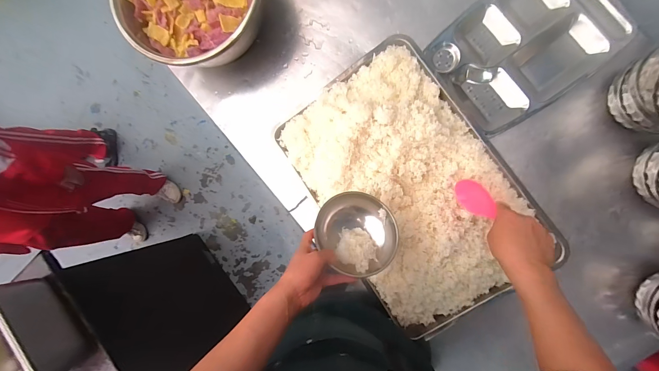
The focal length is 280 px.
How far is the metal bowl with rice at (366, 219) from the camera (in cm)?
52.4
